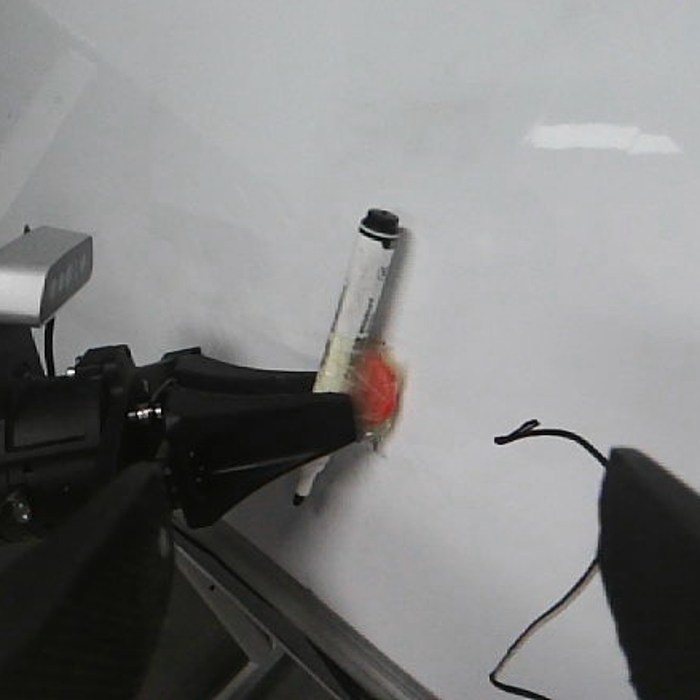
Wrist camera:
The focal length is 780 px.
> How much more forward travel do the fingers need to be level with the marker @ (380, 228)?
About 7.5 in.
